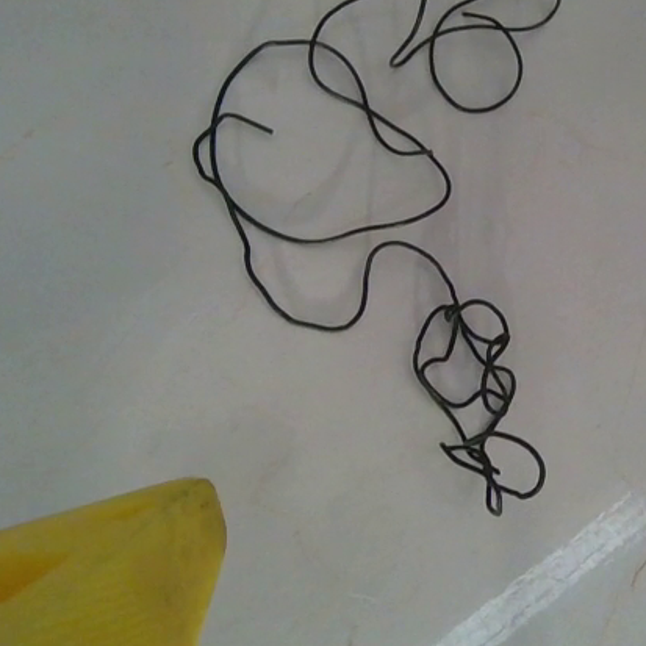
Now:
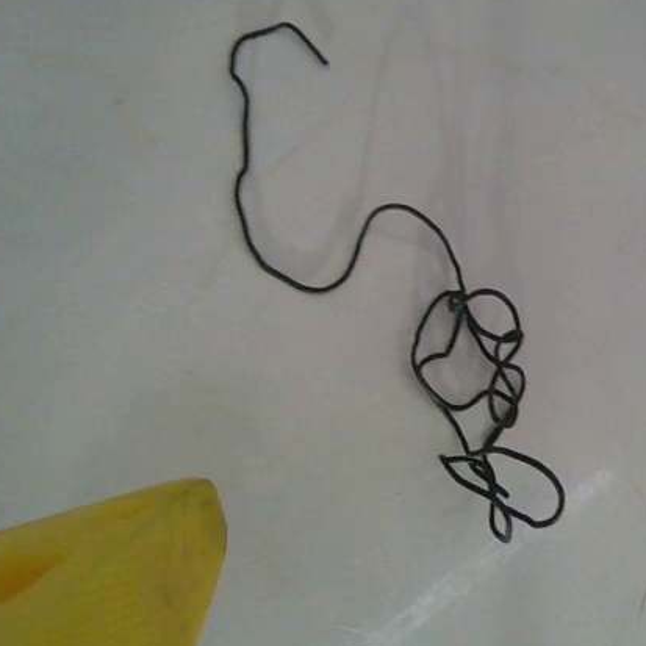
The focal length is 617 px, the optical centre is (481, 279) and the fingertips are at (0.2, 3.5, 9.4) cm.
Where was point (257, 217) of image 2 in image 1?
[279, 282]
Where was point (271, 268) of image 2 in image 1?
[297, 320]
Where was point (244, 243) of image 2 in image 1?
[272, 304]
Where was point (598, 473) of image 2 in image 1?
[588, 463]
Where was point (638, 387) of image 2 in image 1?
[622, 386]
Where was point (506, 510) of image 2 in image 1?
[498, 488]
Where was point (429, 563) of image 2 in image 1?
[435, 538]
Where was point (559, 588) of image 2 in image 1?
[554, 563]
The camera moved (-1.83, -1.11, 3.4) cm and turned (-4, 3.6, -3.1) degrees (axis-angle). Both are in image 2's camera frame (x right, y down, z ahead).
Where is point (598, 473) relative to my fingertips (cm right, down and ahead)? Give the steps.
Same point in image 1: (588, 463)
Lens distortion: small
With the camera's turn undone = (588, 463) rotated by (4, -3.6, 3.1) degrees = (538, 420)
Shift in x = 538 - 598 = -60 px
Pixels from centre = 538 - 481 = 57 px
Depth = (focal length × move right - pixels from centre × move ahead) / shift = (617 × (-1.83) - 57 × 3.4) / (-60) = (-1129.11 - 193.8) / (-60) = -1322.91 / (-60) = 22.0 cm
Right of the camera = (x - centre x) × depth / focal length = (598 - 481) × 22.0 / 617 = 4.2 cm
Down from the camera = (y - centre y) × depth / focal length = (473 - 279) × 22.0 / 617 = 6.9 cm
Offset = (right, down, depth) - fingertips = (4.2, 6.9, 22.0) - (0.2, 3.5, 9.4) = (4.0, 3.4, 12.6) cm
Between the fingers? no
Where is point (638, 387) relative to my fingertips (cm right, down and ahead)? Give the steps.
Same point in image 1: (622, 386)
Lens distortion: small
With the camera's turn undone = (622, 386) rotated by (4, -3.6, 3.1) degrees = (576, 347)
Shift in x = 576 - 638 = -62 px
Pixels from centre = 576 - 481 = 95 px
Depth = (focal length × move right - pixels from centre × move ahead) / shift = (617 × (-1.83) - 95 × 3.4) / (-62) = (-1129.11 - 323) / (-62) = -1452.11 / (-62) = 23.4 cm
Right of the camera = (x - centre x) × depth / focal length = (638 - 481) × 23.4 / 617 = 6.0 cm
Down from the camera = (y - centre y) × depth / focal length = (387 - 279) × 23.4 / 617 = 4.1 cm
Offset = (right, down, depth) - fingertips = (6.0, 4.1, 23.4) - (0.2, 3.5, 9.4) = (5.8, 0.6, 14.0) cm
Between the fingers? no
